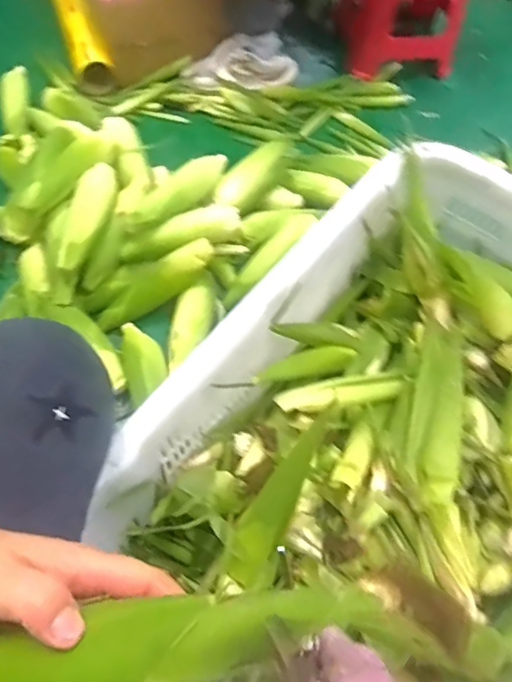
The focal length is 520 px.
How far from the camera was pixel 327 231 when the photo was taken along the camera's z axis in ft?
2.04

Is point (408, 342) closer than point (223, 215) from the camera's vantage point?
Yes

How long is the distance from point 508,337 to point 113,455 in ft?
1.55

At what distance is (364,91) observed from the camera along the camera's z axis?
1.27 meters

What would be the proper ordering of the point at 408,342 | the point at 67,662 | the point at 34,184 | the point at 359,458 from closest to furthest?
the point at 67,662, the point at 359,458, the point at 408,342, the point at 34,184

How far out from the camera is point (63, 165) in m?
0.93

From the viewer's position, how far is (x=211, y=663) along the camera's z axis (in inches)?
8.51

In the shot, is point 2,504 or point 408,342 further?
point 408,342

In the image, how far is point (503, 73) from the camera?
1.39 metres

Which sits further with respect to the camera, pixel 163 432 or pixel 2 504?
pixel 163 432

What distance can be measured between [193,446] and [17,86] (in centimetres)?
103.7

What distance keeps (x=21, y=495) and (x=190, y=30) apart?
1247 mm

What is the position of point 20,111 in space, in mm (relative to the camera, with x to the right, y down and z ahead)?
(-545, -532, 1197)

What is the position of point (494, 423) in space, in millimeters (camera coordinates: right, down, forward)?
(279, 96, 604)

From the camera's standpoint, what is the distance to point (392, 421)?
1.971 ft

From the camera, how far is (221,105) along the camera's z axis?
1247mm

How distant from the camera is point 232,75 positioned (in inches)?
49.41

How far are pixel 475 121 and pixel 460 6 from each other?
0.27 m

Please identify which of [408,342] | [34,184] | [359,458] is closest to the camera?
[359,458]

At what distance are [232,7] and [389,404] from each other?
3.627ft

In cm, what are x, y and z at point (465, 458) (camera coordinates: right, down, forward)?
(22.9, 12.8, 56.6)

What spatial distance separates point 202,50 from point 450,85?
0.64 metres

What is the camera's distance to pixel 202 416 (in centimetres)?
59.4
